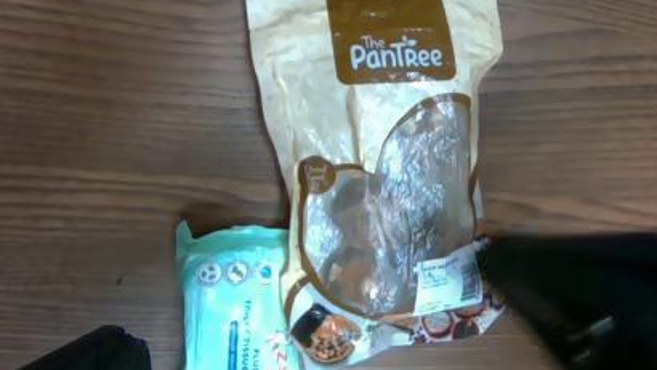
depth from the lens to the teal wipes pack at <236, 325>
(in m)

It's 0.300 m away.

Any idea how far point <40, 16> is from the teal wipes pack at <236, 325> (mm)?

It's about 192 mm.

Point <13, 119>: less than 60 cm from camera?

yes

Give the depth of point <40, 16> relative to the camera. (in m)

Estimated at 0.282 m.

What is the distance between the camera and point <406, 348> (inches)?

Depth: 13.8 in.

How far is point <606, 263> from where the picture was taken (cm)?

Approximately 20.9 cm.

